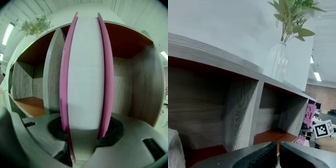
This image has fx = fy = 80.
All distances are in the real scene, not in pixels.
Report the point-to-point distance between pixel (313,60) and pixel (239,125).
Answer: 251.6 centimetres
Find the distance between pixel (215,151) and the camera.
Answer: 18.0 centimetres
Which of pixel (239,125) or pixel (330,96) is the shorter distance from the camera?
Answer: pixel (239,125)
